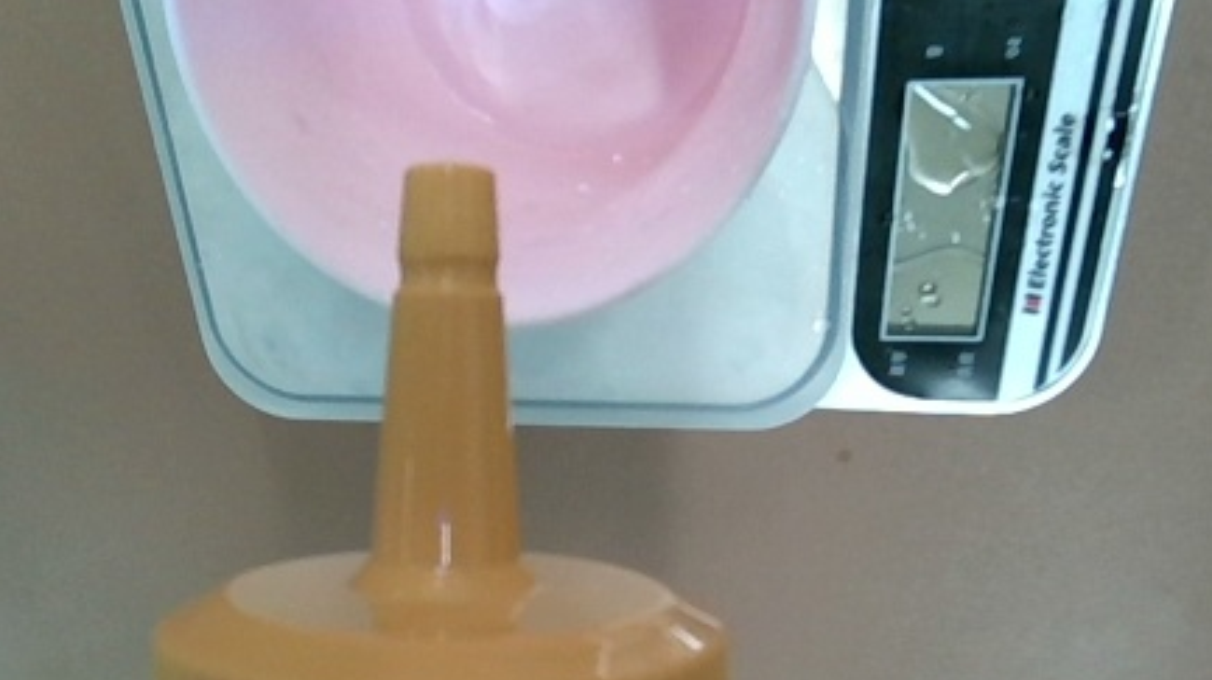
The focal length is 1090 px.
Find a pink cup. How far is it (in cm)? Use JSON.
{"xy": [564, 1], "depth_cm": 19.3}
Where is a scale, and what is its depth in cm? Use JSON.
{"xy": [916, 258], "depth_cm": 22.8}
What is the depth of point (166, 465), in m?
0.324
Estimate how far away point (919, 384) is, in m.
0.242
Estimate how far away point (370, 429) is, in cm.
30.3
